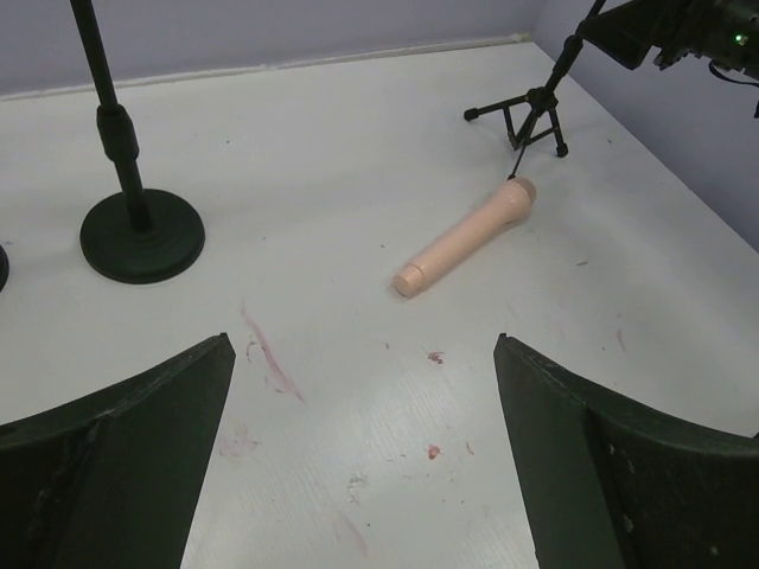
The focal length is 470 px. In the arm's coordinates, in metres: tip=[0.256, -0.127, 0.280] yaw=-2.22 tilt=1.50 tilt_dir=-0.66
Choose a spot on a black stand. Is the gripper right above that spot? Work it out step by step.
Black stand: pixel (144, 236)
Going straight down, the gripper lands at: (296, 508)
Offset right in the image ≈ -0.171 m
Offset up in the image ≈ 0.224 m
Image right, in the arm's axes = (cos(yaw), sin(yaw)) = (cos(-2.22), sin(-2.22)) = (-0.605, -0.797)
Image up, in the arm's axes = (-sin(yaw), cos(yaw)) = (0.797, -0.605)
Move = offset right × image right + offset up × image up = -0.171 × (-0.605, -0.797) + 0.224 × (0.797, -0.605) = (0.282, 0.001) m
Target = tip + move = (0.256, -0.127) + (0.282, 0.001) = (0.538, -0.126) m
Distance to move = √(0.282² + 0.001²) = 0.282 m
Lined up (within 0.02 m)? 0.282 ≥ 0.02, so no
